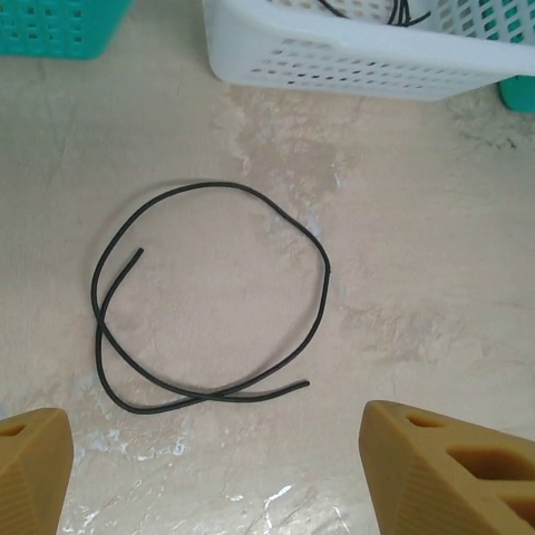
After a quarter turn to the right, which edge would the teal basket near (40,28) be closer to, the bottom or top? top
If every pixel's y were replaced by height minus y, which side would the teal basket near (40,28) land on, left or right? left
